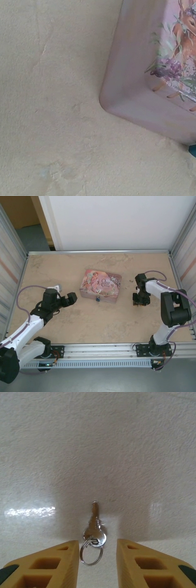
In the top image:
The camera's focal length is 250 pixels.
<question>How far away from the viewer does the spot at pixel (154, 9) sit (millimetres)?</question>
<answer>199</answer>
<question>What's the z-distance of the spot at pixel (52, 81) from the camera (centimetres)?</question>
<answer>22.0</answer>
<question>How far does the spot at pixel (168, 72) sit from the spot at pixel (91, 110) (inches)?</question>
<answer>3.4</answer>
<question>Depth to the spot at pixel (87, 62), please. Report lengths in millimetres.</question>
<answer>244</answer>
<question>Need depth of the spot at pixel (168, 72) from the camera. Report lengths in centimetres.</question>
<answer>16.8</answer>
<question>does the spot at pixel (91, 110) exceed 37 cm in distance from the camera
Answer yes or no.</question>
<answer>no</answer>
